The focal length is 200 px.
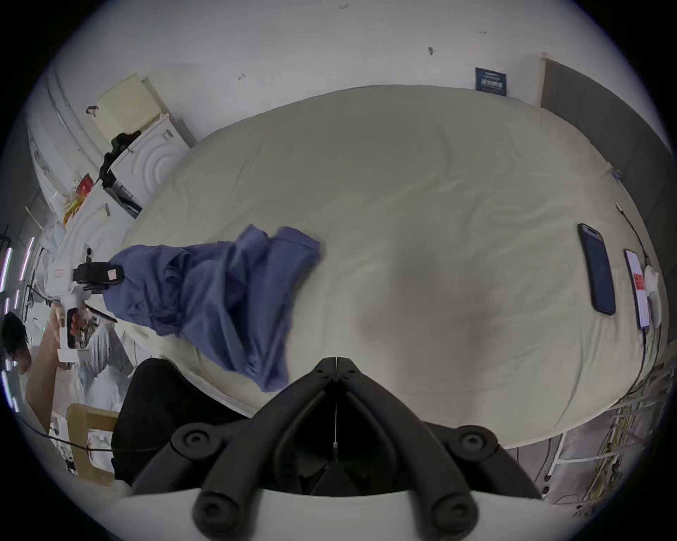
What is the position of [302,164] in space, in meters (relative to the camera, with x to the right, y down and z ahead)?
(-0.071, -0.211, 0.357)

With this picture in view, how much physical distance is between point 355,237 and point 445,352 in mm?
166

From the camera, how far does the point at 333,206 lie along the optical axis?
0.277 meters

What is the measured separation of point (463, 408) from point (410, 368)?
0.230ft

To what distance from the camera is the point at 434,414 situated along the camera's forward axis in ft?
0.463

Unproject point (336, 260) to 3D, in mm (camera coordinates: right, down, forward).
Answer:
(-2, -12, 237)

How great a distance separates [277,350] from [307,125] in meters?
0.571

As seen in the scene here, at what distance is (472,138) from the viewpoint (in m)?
0.293

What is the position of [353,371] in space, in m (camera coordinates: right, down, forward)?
(0.007, 0.048, 0.088)

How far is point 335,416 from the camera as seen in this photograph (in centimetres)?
7.6

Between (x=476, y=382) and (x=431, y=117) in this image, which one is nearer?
(x=476, y=382)

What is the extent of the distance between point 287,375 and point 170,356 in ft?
0.996

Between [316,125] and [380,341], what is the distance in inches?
21.55

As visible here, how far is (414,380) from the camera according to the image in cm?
16.2

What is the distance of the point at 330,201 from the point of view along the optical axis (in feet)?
0.931

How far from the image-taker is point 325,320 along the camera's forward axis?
210mm

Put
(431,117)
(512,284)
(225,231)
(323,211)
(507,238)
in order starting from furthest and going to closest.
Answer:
(431,117) > (225,231) > (323,211) > (507,238) > (512,284)

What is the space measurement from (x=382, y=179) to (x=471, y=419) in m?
0.328

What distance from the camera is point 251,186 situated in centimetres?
36.5

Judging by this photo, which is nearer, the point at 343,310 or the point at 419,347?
the point at 419,347

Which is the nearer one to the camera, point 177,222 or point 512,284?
point 512,284

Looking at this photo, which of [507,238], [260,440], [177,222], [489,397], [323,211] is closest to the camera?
[260,440]

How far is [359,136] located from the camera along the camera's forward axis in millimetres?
365
